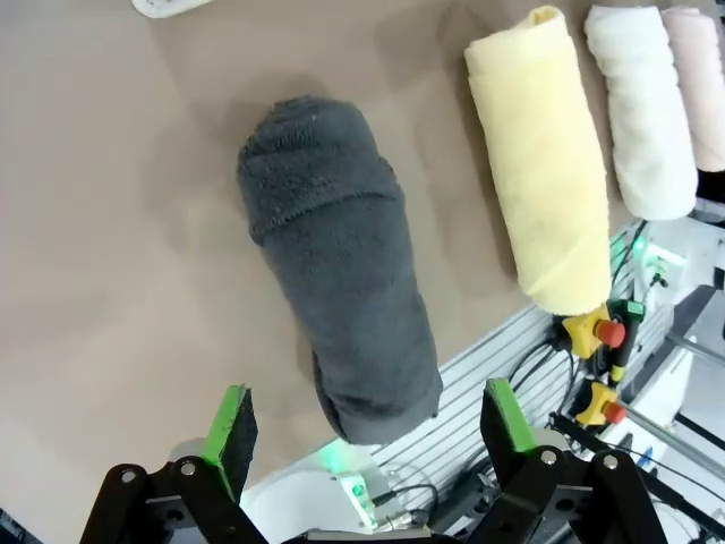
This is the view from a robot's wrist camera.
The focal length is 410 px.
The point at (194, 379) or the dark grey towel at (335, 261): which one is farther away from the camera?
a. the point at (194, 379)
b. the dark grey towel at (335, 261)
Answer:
a
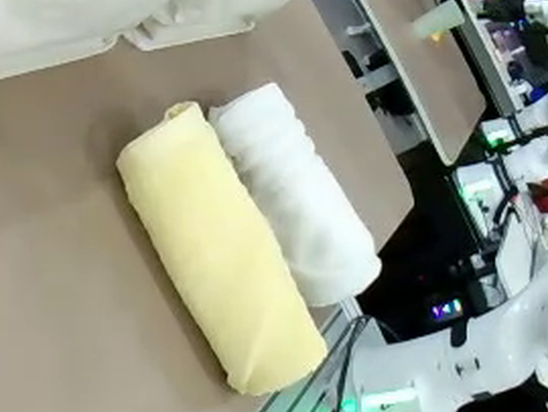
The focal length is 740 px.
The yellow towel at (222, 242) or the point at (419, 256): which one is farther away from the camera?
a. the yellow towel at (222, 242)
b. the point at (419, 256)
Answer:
b
